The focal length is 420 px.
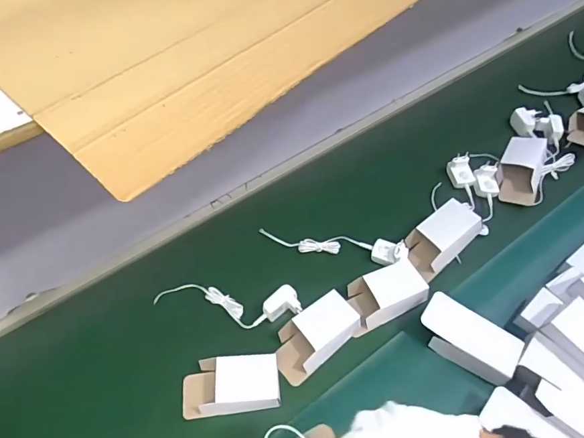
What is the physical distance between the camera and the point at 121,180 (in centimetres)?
30.1

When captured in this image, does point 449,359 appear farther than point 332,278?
No

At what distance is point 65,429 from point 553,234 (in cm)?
88.4

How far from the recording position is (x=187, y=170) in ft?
2.755

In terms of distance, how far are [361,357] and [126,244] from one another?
1.600ft

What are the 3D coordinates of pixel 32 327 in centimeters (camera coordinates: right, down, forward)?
(-40.7, 17.0, 65.7)

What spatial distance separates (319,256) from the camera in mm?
774

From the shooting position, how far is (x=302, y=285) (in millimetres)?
771

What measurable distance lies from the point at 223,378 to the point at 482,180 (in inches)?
24.28

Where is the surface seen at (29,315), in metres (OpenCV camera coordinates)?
(-0.453, 0.166, 0.722)

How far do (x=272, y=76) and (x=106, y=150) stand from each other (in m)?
0.152

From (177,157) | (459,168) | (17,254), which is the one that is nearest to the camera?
(177,157)

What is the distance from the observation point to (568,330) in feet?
1.931

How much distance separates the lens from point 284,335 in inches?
26.28

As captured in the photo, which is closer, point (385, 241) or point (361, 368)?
point (361, 368)

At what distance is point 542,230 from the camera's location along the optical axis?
77.0cm

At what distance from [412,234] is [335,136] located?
322 millimetres

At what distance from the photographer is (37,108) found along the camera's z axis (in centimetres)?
34.0

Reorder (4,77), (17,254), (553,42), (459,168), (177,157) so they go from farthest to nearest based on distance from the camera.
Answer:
(553,42) > (459,168) > (17,254) > (4,77) > (177,157)

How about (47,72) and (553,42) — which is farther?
(553,42)

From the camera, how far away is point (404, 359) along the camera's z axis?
0.659 metres

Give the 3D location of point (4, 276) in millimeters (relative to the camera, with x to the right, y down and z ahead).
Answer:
(-478, 96, 697)

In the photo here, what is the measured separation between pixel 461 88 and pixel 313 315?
0.670 metres
